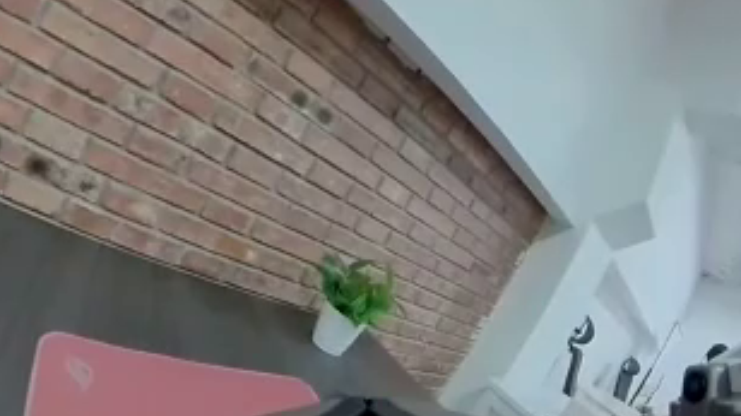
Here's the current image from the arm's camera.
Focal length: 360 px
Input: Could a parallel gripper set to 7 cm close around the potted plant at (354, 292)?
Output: no
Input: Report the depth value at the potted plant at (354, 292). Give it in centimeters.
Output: approximately 77.1 cm
